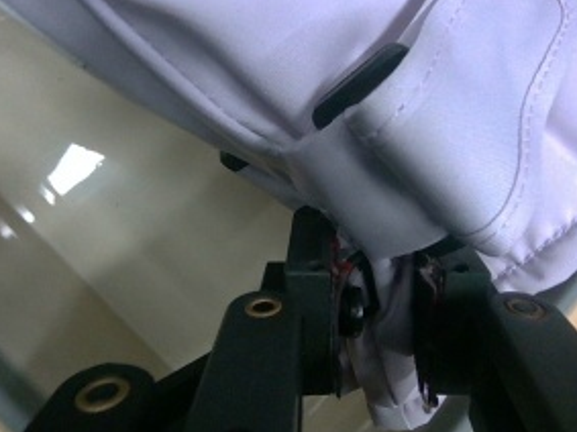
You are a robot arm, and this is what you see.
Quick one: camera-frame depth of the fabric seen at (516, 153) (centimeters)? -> 6.7 centimeters
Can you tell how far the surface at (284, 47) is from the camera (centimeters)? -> 7.0 centimeters
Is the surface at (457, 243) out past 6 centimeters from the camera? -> yep
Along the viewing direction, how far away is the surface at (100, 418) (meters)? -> 0.054 meters
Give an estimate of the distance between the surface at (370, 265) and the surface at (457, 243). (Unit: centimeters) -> 1.7 centimeters
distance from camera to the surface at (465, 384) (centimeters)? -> 7.8 centimeters
